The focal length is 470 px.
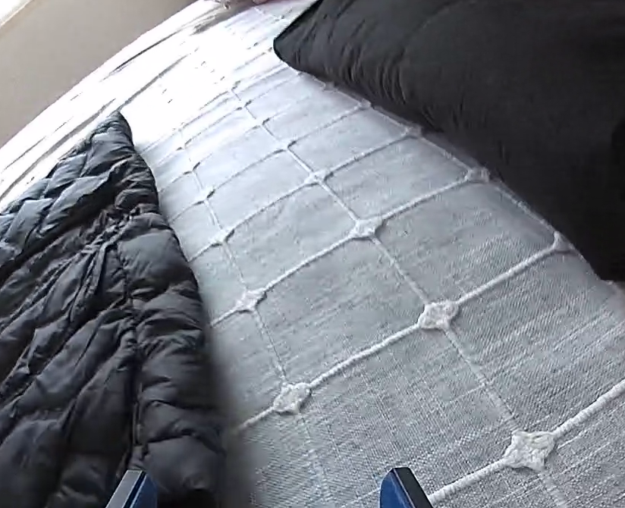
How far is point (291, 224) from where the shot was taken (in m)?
0.290

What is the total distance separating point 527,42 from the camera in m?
0.181

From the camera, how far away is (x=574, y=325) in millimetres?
154

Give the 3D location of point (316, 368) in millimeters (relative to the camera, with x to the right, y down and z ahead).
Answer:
(2, 50, 200)

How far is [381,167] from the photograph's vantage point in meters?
0.288

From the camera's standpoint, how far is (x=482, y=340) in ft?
0.557

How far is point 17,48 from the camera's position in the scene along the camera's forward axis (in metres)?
1.959

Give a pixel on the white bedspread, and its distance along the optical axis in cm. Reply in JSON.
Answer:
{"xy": [420, 318], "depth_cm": 19.4}

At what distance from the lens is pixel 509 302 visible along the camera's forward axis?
175mm

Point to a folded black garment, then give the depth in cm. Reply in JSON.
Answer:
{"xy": [572, 76], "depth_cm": 15.9}

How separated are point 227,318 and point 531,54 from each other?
0.204 metres

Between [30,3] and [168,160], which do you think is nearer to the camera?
[168,160]

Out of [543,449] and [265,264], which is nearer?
[543,449]

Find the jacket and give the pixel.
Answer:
(26,356)

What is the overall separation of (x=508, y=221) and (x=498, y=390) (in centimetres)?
8.7

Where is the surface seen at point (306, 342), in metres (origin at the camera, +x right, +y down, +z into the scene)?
(-0.003, 0.041, 0.215)

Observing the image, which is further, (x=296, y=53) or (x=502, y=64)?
(x=296, y=53)

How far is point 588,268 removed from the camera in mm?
167

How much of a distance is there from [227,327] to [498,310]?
0.460ft

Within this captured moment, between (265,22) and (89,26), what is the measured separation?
1.912m
